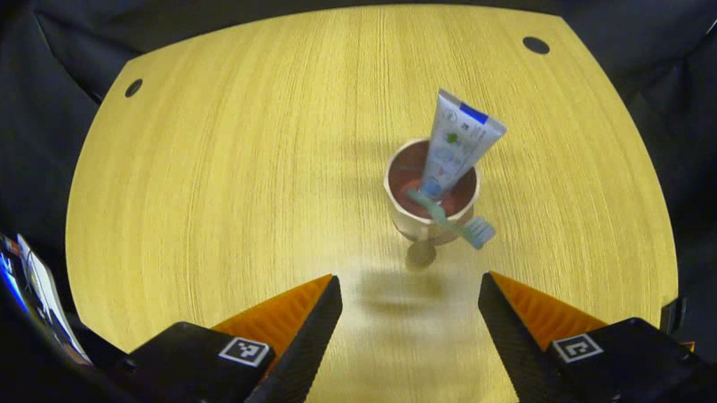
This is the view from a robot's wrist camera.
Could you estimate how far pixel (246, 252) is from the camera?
~28.6 cm.

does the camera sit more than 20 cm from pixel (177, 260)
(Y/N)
Y.

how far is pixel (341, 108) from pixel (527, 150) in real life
~22.3 cm.

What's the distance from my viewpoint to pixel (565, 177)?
~26.0 cm.

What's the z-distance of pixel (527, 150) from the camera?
~27.4 cm.

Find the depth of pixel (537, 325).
~8.4 cm.

